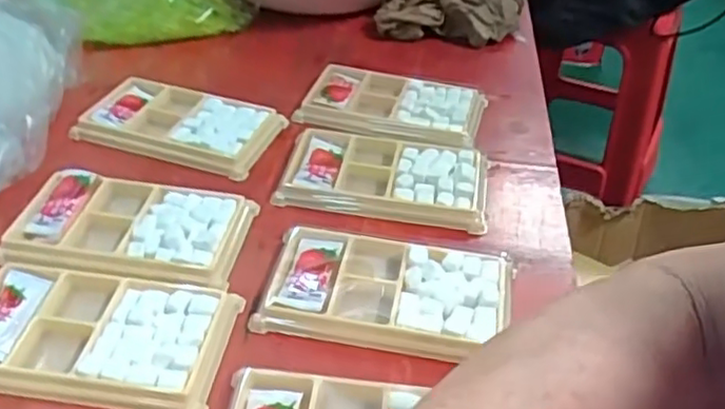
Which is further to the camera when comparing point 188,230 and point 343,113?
point 343,113

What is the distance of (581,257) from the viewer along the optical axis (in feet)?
3.770

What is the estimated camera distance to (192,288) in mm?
380

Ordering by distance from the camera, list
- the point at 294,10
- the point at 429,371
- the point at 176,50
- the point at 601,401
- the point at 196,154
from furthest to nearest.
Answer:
the point at 294,10
the point at 176,50
the point at 196,154
the point at 429,371
the point at 601,401

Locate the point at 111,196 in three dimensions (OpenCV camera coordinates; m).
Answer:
(-0.160, -0.005, 0.442)

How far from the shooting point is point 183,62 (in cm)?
61.0

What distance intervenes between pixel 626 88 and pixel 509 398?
4.049 ft

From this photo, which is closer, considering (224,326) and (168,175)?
(224,326)

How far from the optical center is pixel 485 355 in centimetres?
22.8

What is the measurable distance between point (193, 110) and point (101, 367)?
0.235m

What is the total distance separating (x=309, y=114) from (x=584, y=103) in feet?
4.366

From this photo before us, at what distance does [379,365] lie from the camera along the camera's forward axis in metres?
0.360

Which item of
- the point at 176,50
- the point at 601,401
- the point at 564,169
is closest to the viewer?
the point at 601,401

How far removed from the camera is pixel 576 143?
1.816 metres

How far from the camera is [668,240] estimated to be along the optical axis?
1108 millimetres

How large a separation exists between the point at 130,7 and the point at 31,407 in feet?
1.249

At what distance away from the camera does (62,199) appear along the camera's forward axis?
1.379 ft

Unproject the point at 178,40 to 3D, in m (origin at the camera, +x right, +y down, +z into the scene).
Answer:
(-0.162, -0.144, 0.610)

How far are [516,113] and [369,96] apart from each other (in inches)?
4.60

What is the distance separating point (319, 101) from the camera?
1.716ft

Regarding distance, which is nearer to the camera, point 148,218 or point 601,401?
point 601,401

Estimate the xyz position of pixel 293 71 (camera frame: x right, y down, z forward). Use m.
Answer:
(-0.060, -0.116, 0.605)

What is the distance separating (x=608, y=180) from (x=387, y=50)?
912mm
